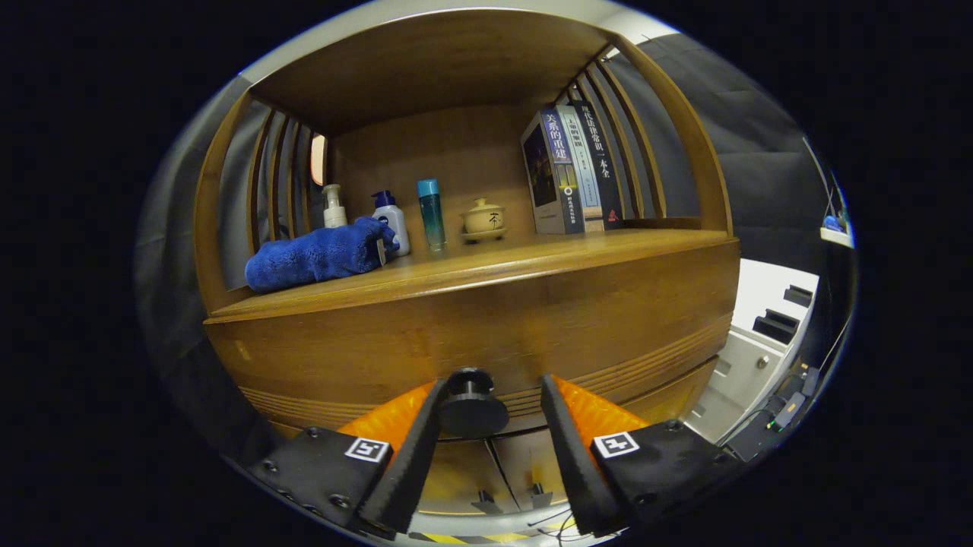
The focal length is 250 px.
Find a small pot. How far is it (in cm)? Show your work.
Position in the image: (484, 217)
Edge pixels: (462, 217), (503, 211)
Apparent span = √((503 − 462)² + (217 − 211)²) = 41 px
Physical span ≈ 7.1 cm
Distance from the camera = focal length × physical span ÷ apparent span = 250 × 7.1 ÷ 41 = 43.3 cm
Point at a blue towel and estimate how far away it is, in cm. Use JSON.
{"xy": [332, 253], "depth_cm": 20.3}
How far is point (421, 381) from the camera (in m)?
0.150
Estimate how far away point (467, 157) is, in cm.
45.9
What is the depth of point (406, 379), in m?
0.149
